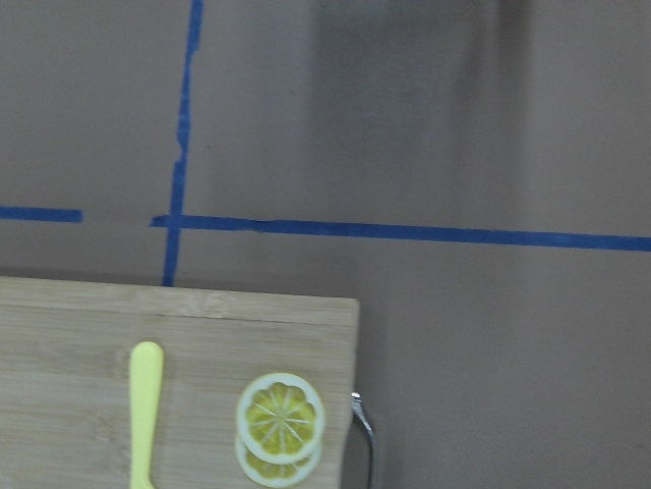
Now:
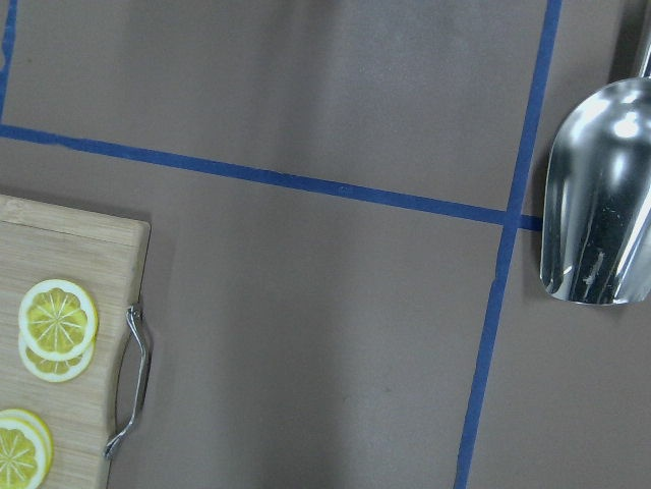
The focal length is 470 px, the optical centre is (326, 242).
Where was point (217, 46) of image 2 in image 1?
[406, 111]
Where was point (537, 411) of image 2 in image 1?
out of view
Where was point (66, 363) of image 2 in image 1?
[293, 465]
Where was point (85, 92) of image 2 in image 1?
[272, 172]
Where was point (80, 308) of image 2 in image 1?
[306, 401]
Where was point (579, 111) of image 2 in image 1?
out of view
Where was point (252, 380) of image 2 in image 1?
[492, 457]
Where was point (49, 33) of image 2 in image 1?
[226, 117]
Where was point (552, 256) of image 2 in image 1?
out of view
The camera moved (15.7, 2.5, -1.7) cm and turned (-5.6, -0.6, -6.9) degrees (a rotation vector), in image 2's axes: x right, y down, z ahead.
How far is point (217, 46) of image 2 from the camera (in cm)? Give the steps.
Same point in image 1: (406, 111)
Lens distortion: small
With the camera's turn undone = (406, 111) rotated by (5.6, 0.6, 6.9) degrees = (432, 71)
Parallax in x = 432 − 217 = 215 px
Pixels from centre = 432 − 326 = 106 px
Depth = (focal length × move right − pixels from centre × move ahead) / parallax = (470 × 15.7 − 106 × (-1.7)) / 215 = (7379 − (-180.2)) / 215 = 7559.2 / 215 = 35.2 cm
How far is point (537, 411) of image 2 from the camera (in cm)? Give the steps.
Same point in image 1: out of view, so can't triangulate
Depth by eye ≈ 33.9 cm
